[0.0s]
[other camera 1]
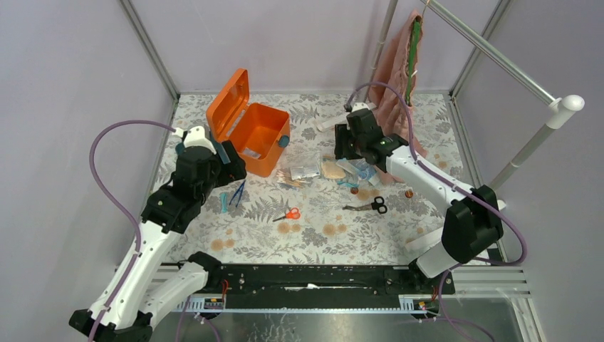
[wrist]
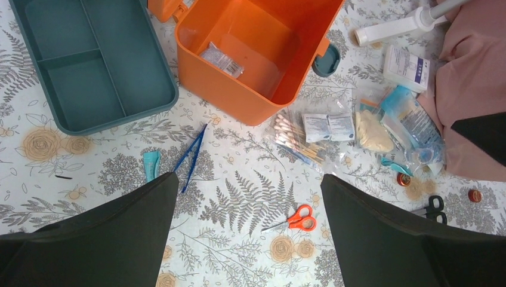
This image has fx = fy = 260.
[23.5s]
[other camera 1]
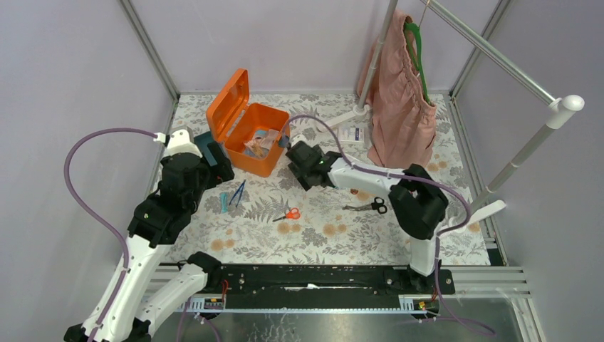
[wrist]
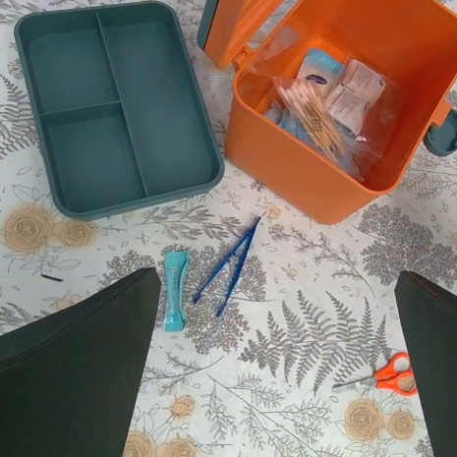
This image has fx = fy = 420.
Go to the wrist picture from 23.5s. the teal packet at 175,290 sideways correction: Left 10.1cm.
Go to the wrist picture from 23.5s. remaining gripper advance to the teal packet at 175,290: 12.7cm.
